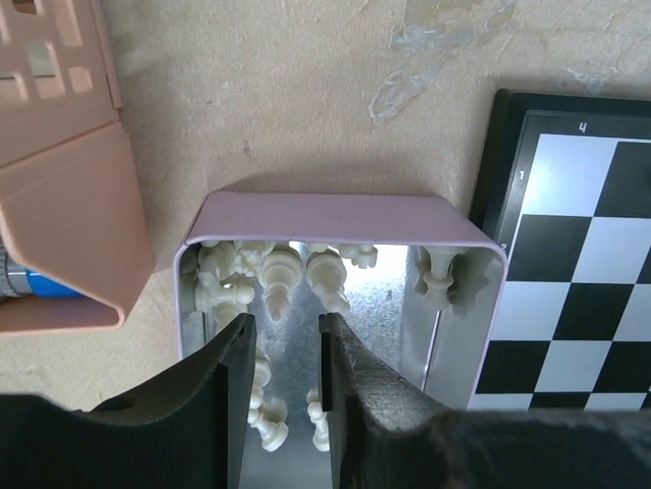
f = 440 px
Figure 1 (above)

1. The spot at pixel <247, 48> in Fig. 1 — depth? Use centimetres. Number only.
16.3
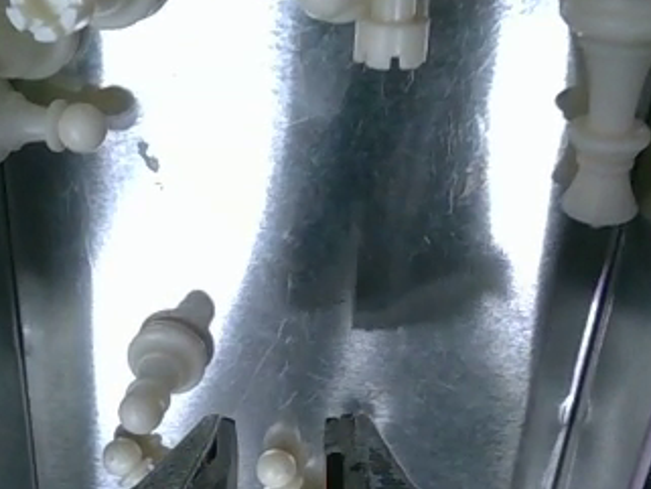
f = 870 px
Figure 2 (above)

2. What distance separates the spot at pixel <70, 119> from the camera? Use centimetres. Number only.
14.5
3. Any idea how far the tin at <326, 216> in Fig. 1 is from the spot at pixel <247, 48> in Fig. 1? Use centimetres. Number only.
7.0
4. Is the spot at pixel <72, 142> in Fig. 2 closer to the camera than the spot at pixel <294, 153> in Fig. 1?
Yes.
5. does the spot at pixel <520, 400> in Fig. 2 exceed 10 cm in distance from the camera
Yes.
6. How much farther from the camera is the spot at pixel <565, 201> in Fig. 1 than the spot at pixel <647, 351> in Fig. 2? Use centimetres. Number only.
5.8
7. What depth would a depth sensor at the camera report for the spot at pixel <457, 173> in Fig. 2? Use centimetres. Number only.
15.3
